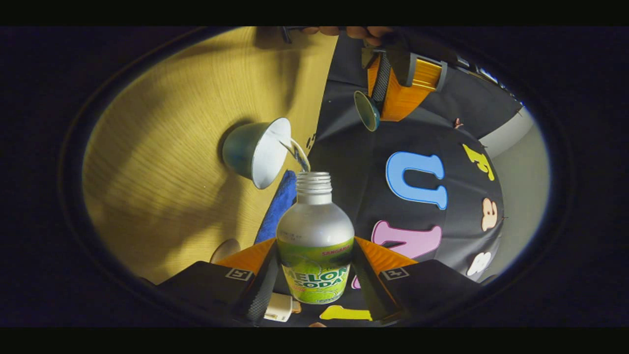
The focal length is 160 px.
what depth is point column 214, row 249 at

13.9 centimeters

Estimate the camera's range to point column 290, row 277.

11.5 centimeters

Can you estimate how far point column 392, row 281 is from point column 298, row 206?

8.8 centimeters

whether point column 232, row 200 is farther from the viewer than point column 411, row 271
(yes/no)

yes

How far off is point column 298, row 206 from whoever took this picture?

11.6 centimeters

From the camera, how far is point column 392, row 281?

6.1 centimeters

Tell me how far into the scene point column 302, row 189 sits, measured from the camera.

11.3 centimeters

So how far is point column 214, row 249 from point column 302, row 189?

14.0 centimeters

